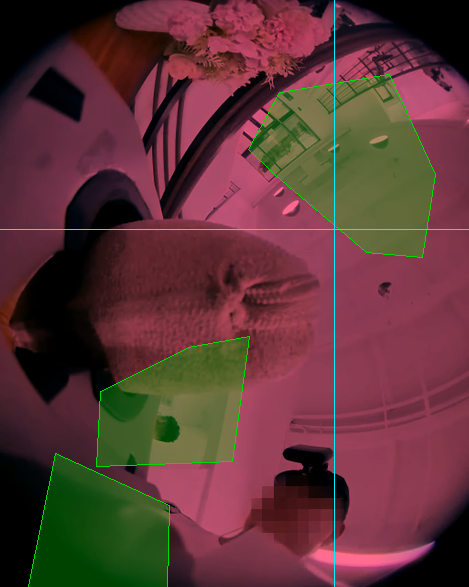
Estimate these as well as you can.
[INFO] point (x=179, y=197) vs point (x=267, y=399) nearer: point (x=179, y=197)
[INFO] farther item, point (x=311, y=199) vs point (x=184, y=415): point (x=311, y=199)
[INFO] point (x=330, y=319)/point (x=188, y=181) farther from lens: point (x=330, y=319)
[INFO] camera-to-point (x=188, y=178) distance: 0.34 meters
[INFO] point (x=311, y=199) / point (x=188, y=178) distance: 5.22 meters
